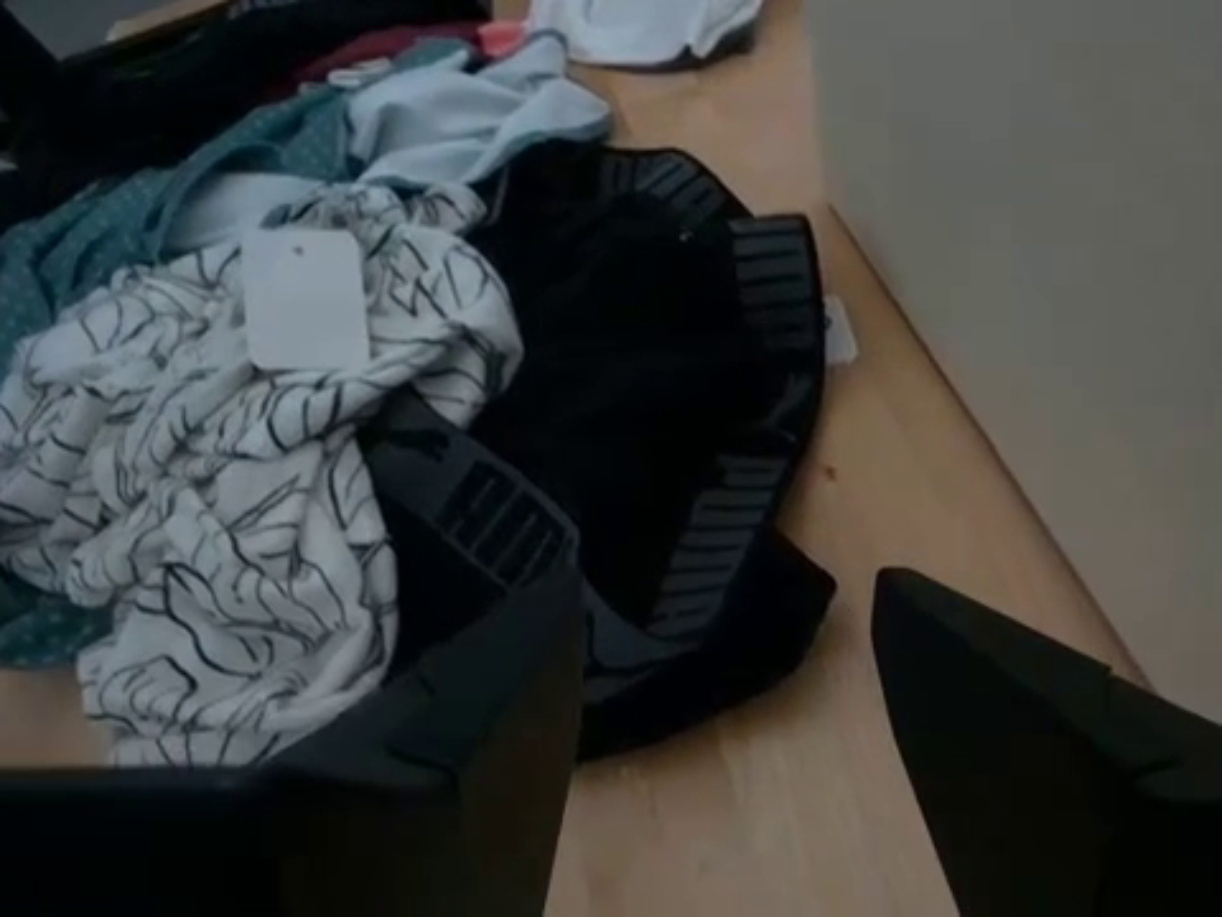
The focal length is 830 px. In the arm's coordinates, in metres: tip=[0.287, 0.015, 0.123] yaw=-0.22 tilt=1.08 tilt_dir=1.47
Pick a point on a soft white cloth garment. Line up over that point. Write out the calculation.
Soft white cloth garment: pixel (166, 469)
Going straight down, the gripper lands at: (808, 867)
Error right in the image ≈ -0.182 m
Error up in the image ≈ 0.108 m
Image right, in the arm's axes = (cos(yaw), sin(yaw)) = (cos(-0.22), sin(-0.22)) = (0.976, -0.218)
Image up, in the arm's axes = (-sin(yaw), cos(yaw)) = (0.218, 0.976)
Move = error right · image right + error up · image up = -0.182 · (0.976, -0.218) + 0.108 · (0.218, 0.976) = (-0.154, 0.145) m
Target = tip + move = (0.287, 0.015) + (-0.154, 0.145) = (0.133, 0.160) m
Distance to move = √((-0.154)² + 0.145²) = 0.212 m
Already lined up (within 0.02 m)? 0.212 ≥ 0.02, so no
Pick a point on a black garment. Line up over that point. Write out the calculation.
Black garment: pixel (653, 416)
Going straight down, the gripper lands at: (808, 867)
Error right in the image ≈ -0.029 m
Error up in the image ≈ 0.116 m
Image right, in the arm's axes = (cos(yaw), sin(yaw)) = (cos(-0.22), sin(-0.22)) = (0.976, -0.218)
Image up, in the arm's axes = (-sin(yaw), cos(yaw)) = (0.218, 0.976)
Move = error right · image right + error up · image up = -0.029 · (0.976, -0.218) + 0.116 · (0.218, 0.976) = (-0.003, 0.120) m
Target = tip + move = (0.287, 0.015) + (-0.003, 0.120) = (0.284, 0.135) m
Distance to move = √((-0.003)² + 0.120²) = 0.120 m
Already lined up (within 0.02 m)? 0.120 ≥ 0.02, so no
